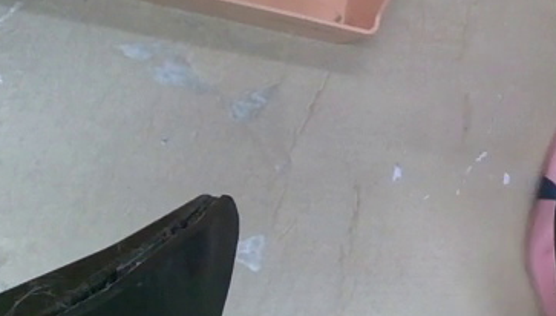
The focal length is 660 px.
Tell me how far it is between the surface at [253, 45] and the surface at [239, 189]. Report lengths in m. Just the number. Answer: 0.069
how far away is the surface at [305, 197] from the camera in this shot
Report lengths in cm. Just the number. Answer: 33.4
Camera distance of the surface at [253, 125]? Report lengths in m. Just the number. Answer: 0.325
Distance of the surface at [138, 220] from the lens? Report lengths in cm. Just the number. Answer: 31.4
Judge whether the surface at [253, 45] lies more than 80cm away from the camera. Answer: No
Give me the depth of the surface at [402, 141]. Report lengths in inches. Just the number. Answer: 13.7
